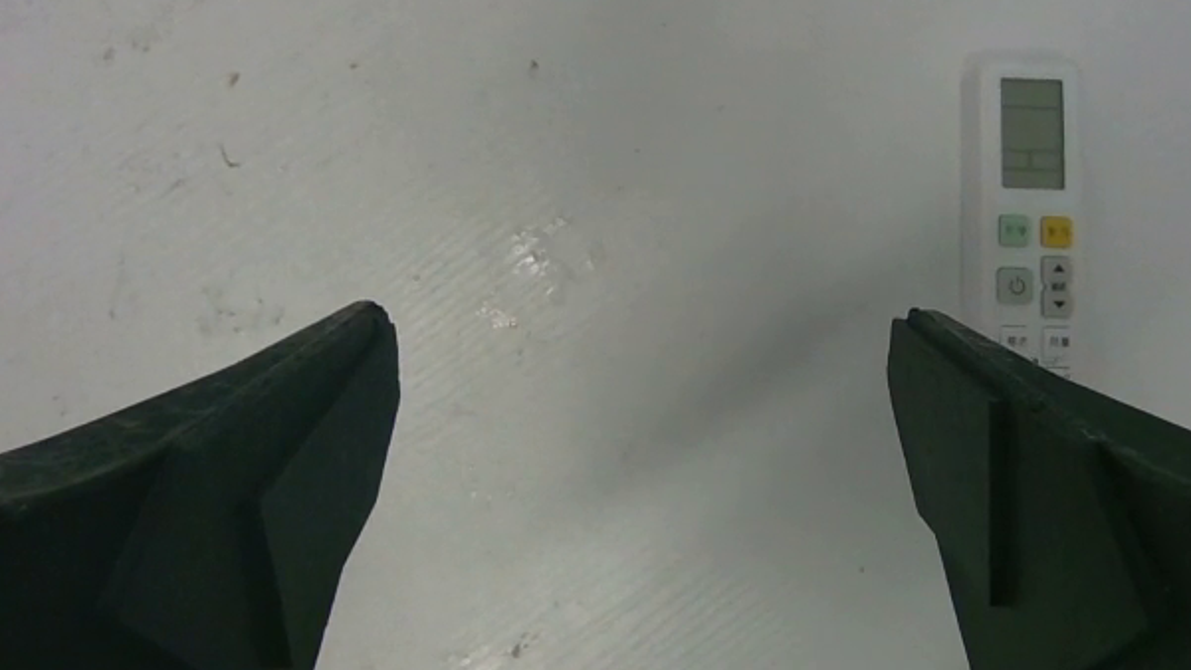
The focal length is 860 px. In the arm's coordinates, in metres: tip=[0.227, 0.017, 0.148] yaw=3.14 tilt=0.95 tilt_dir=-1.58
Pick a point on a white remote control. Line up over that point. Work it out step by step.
White remote control: pixel (1025, 175)
Going straight down, the gripper lands at: (643, 303)
Gap right in the image ≈ 0.128 m
Gap up in the image ≈ 0.042 m
Image right, in the arm's axes = (cos(yaw), sin(yaw)) = (cos(3.14), sin(3.14)) = (-1.000, 0.002)
Image up, in the arm's axes = (-sin(yaw), cos(yaw)) = (-0.002, -1.000)
Move = gap right * image right + gap up * image up = 0.128 * (-1.000, 0.002) + 0.042 * (-0.002, -1.000) = (-0.128, -0.042) m
Goal = tip + move = (0.227, 0.017) + (-0.128, -0.042) = (0.099, -0.025) m
Distance to move = sqrt((-0.128)^2 + (-0.042)^2) = 0.135 m
Already lined up (within 0.02 m)? 0.135 >= 0.02, so no
